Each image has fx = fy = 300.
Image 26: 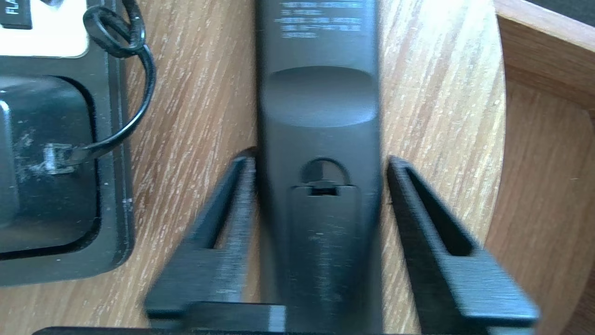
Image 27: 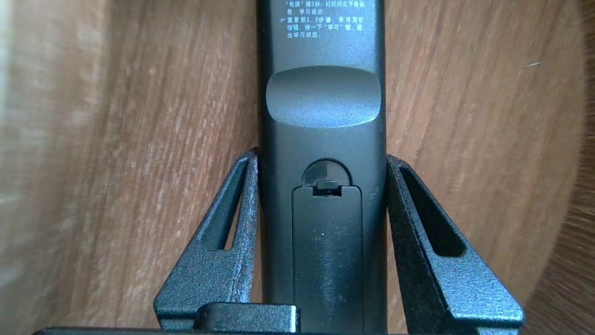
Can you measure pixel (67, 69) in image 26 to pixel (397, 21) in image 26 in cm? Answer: 12.5 centimeters
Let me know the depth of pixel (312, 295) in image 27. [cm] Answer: 8.9 centimeters
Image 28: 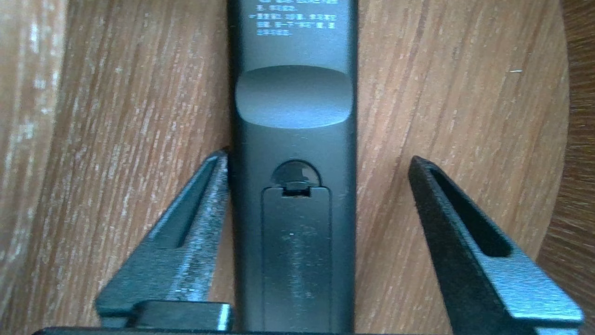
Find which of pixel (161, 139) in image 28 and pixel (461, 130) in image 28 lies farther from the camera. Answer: Pixel (461, 130) in image 28
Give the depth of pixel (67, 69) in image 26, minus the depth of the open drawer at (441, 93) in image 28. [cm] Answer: -4.9 centimeters
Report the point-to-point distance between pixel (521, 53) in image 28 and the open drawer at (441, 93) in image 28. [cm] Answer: 4.6 centimeters
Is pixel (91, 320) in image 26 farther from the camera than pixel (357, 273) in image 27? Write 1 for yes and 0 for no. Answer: 1
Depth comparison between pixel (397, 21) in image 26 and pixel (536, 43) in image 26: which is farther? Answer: Pixel (536, 43) in image 26
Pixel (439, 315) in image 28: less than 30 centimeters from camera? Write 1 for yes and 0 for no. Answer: 1
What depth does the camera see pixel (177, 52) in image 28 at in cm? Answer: 13.1 centimeters
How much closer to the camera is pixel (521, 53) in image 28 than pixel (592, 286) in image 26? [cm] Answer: 8.5 centimeters
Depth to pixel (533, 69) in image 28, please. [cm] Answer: 15.3 centimeters
